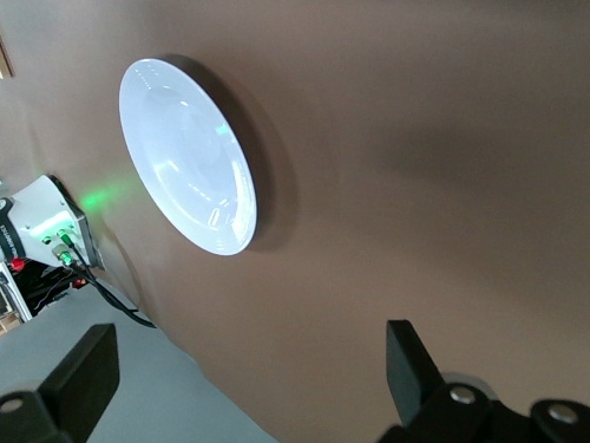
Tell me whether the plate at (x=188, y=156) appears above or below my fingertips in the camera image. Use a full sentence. The plate at (x=188, y=156) appears above the fingertips in the camera image.
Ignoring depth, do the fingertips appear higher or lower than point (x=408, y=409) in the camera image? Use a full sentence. The fingertips are higher in the camera image.
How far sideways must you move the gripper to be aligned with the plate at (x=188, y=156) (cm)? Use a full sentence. The lateral shift required before the jaws line up with the plate at (x=188, y=156) is 9.2 cm to the left.
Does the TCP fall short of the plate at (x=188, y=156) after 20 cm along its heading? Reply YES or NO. YES
